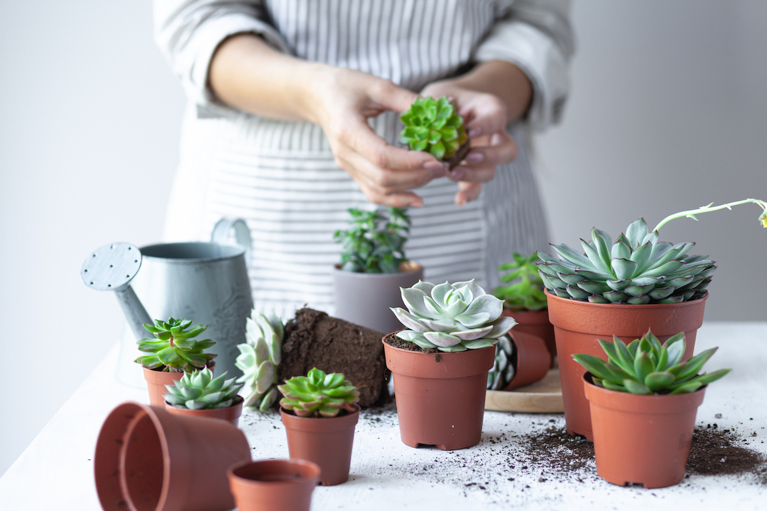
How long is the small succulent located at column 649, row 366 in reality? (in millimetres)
107 mm
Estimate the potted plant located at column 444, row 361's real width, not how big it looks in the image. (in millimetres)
80 mm
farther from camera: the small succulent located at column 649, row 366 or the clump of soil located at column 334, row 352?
the clump of soil
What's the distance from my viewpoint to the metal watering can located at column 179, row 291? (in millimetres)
802 mm
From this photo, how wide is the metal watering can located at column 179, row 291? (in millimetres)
145 mm
